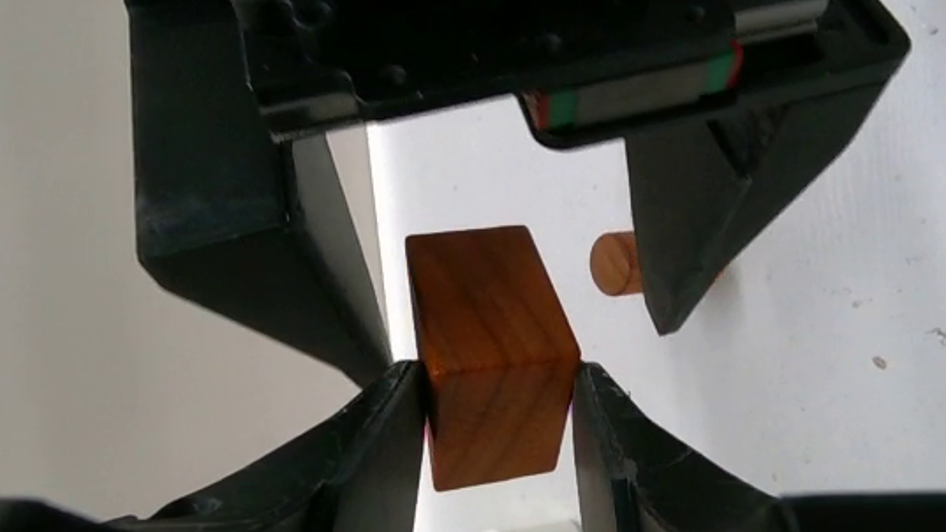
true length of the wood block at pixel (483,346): 5.7 centimeters.
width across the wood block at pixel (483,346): 3.0 centimeters.
